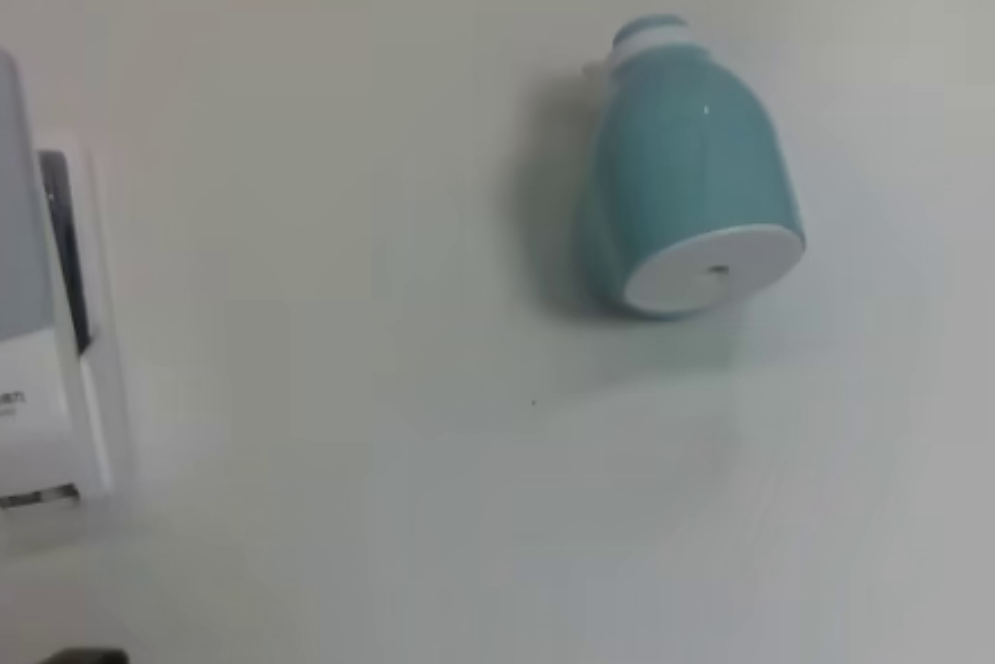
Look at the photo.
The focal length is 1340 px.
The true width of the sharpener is 6.7 centimetres.
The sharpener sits 40.0 centimetres from the camera.
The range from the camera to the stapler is 39.0 centimetres.
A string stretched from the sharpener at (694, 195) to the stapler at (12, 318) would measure 20.0 centimetres.
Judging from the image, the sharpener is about 9.4 centimetres long.
